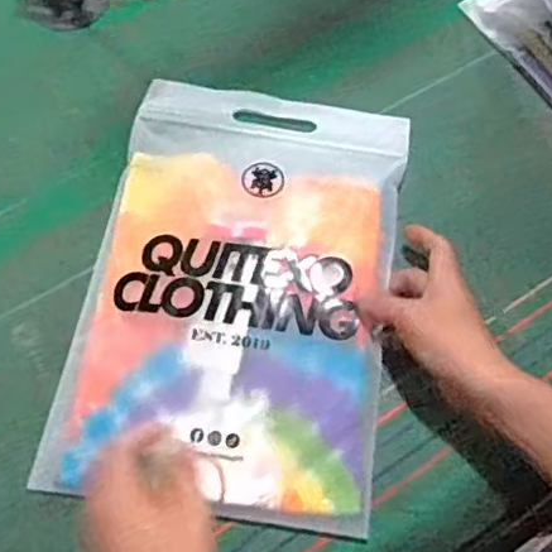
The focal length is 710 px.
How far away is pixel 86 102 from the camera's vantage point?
0.684m

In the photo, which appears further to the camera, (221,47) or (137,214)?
(221,47)

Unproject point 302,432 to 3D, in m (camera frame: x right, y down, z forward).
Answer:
(0.021, 0.115, 0.554)

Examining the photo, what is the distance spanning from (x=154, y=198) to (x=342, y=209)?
0.524ft

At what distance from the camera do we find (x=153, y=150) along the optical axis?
631 mm

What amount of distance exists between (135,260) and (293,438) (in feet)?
0.621

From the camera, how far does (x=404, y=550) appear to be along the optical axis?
22.19 inches

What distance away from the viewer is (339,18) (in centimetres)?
70.4

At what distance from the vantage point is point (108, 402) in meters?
0.577

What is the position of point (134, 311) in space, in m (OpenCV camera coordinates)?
(-0.111, 0.026, 0.590)

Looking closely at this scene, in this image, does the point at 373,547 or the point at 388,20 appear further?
the point at 388,20

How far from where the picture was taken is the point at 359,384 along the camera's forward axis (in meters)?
0.563

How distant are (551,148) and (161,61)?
1.266ft

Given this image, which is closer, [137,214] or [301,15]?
[137,214]

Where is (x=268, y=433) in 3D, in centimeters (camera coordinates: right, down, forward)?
(-0.4, 11.5, 55.4)

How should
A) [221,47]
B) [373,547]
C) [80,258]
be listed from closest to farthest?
1. [373,547]
2. [80,258]
3. [221,47]

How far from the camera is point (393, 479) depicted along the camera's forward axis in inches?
22.46

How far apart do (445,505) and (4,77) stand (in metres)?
0.562

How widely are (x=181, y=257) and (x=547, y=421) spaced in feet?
0.993

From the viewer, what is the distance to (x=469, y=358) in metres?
0.495

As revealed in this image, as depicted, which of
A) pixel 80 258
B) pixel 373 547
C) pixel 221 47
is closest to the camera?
pixel 373 547

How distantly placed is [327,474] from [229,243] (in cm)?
19.3

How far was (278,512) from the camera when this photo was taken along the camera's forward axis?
0.544 meters
